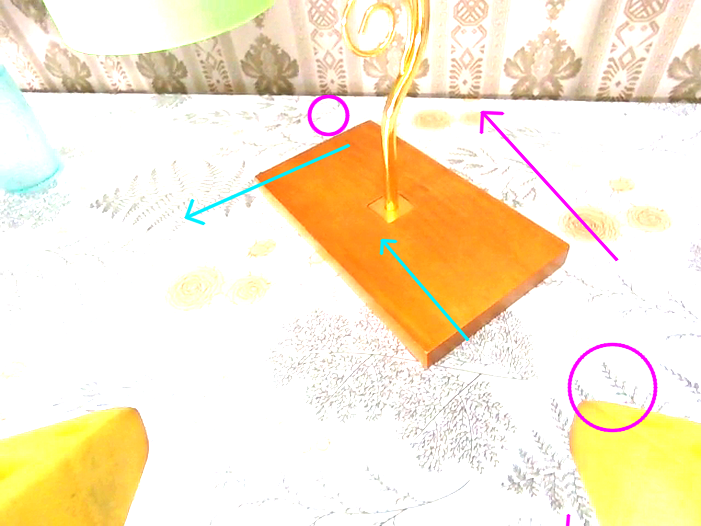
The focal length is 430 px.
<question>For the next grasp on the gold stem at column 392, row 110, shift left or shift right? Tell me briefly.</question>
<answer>Right.</answer>
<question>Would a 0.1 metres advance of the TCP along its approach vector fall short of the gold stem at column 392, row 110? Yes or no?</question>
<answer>Yes</answer>
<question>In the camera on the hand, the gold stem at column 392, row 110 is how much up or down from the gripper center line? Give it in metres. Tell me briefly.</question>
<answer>Around 0.047 metres up, I think.</answer>
